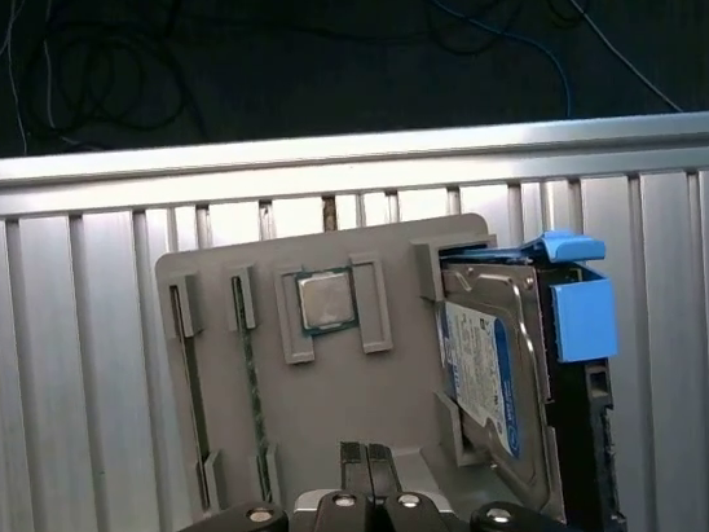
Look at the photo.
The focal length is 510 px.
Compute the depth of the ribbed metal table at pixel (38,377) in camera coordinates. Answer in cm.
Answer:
~31.0 cm
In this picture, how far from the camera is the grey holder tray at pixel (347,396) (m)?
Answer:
~0.317 m
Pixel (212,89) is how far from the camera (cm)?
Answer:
~109.6 cm
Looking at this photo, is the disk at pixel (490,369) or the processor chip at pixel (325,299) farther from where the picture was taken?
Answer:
the processor chip
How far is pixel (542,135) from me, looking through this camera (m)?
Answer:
~0.329 m
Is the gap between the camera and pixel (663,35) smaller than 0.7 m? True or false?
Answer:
false
